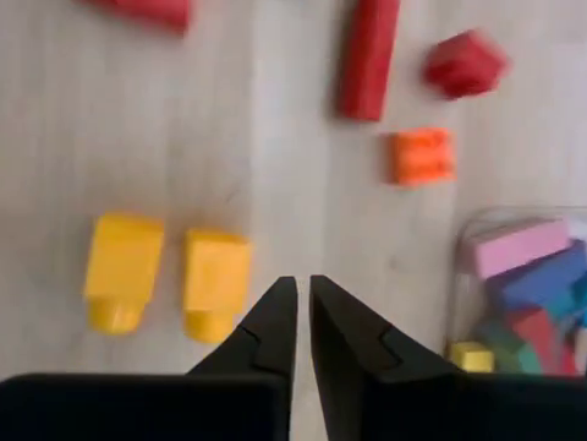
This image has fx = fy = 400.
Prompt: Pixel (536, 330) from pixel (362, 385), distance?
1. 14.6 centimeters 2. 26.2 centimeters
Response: 2

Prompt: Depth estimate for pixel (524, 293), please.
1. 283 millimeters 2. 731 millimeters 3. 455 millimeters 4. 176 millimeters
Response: 1

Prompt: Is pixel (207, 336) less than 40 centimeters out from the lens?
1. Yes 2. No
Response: 1

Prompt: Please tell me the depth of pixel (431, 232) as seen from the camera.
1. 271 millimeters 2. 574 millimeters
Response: 1

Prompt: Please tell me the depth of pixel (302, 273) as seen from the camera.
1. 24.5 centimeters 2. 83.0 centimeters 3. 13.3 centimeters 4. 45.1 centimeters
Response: 1

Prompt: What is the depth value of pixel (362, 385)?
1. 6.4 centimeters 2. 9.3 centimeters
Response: 1

